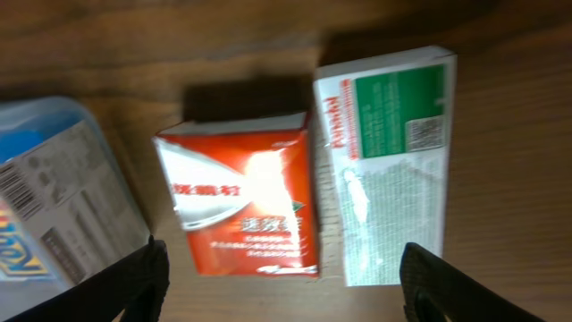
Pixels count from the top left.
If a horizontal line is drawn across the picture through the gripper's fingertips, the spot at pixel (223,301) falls below it.
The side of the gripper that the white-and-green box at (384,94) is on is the right.
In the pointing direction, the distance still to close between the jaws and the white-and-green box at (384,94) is 1.6 in.
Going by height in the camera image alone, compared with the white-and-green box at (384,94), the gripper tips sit lower.
